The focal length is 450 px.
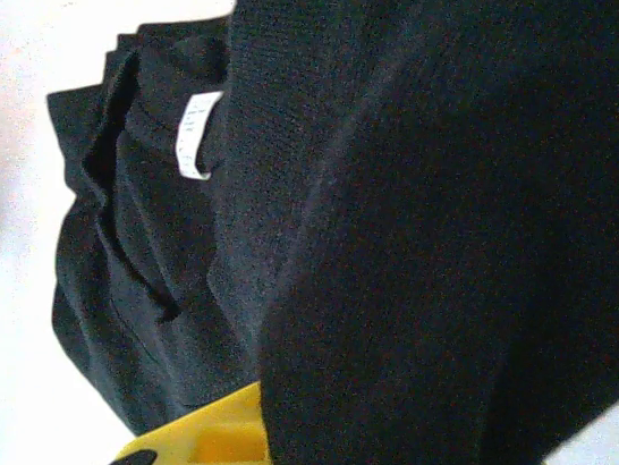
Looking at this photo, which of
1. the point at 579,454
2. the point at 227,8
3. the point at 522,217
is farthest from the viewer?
the point at 227,8

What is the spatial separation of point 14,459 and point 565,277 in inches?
15.18

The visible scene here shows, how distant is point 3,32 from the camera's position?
11.89 inches

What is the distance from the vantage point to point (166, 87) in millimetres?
177

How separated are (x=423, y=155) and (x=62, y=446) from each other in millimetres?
330

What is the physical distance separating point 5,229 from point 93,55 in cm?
13.7

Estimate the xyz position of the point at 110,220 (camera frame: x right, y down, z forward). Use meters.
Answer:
(-0.090, -0.005, 0.204)

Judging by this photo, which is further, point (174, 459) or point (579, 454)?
point (579, 454)

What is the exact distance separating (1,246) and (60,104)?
0.139 m

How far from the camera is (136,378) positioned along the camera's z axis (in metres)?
0.207

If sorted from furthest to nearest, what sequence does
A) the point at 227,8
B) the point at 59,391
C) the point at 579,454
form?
the point at 59,391 → the point at 227,8 → the point at 579,454

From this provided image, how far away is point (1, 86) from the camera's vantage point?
0.305 metres

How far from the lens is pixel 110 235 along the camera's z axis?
0.203 metres

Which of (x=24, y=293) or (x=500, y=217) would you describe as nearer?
(x=500, y=217)

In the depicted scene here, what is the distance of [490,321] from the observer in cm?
5.0

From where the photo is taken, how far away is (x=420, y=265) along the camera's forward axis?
53mm

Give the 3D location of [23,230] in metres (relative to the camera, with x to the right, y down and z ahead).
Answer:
(-0.191, -0.001, 0.300)

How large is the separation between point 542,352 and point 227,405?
4.9 centimetres

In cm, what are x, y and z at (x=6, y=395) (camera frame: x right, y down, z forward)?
(-21.3, 11.4, 31.3)

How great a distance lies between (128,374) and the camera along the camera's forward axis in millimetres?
207

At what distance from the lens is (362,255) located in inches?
2.15

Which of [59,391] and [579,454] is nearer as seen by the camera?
[579,454]

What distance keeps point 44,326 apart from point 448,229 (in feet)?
1.028
